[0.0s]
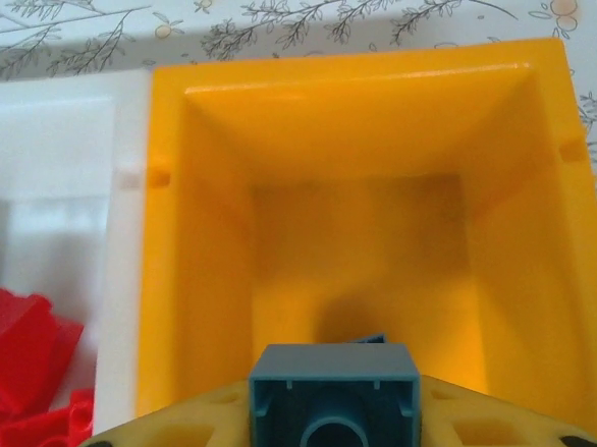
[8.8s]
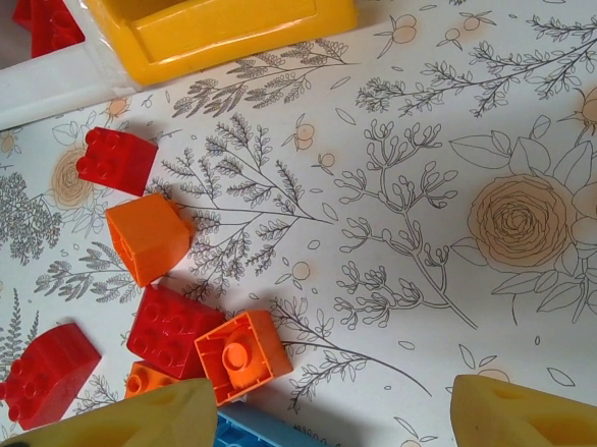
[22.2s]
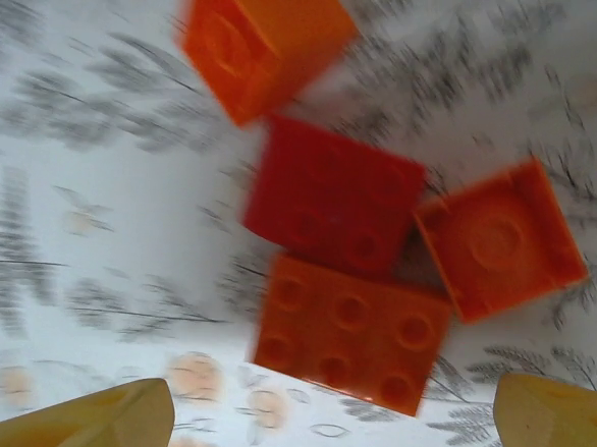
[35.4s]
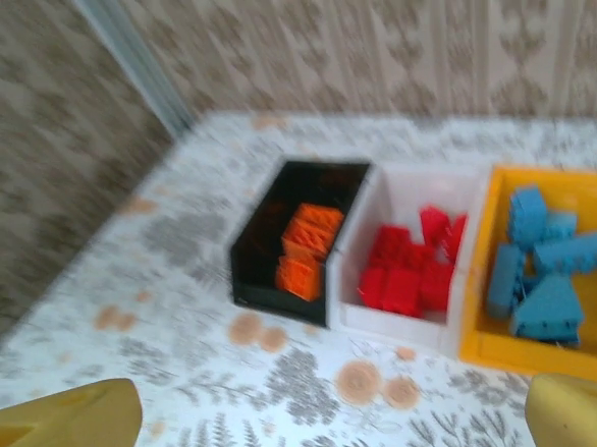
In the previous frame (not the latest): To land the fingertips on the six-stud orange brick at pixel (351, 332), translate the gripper 0.2in right, 0.3in up and 0.5in forward.
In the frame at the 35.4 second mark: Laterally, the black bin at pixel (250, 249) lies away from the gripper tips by 3.4in left.
